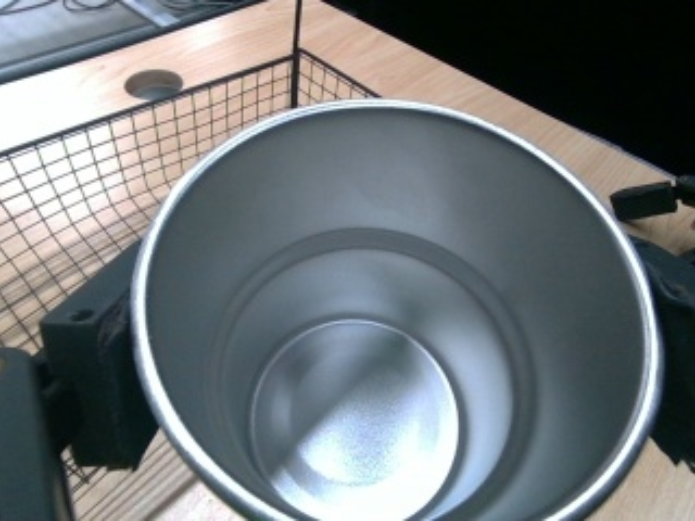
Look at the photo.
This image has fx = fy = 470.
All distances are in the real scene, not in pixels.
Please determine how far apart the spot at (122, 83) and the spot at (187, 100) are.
I'd say 64 millimetres.
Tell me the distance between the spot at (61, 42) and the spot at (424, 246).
That's roughly 1940 millimetres.
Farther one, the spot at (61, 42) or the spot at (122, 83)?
I think the spot at (61, 42).
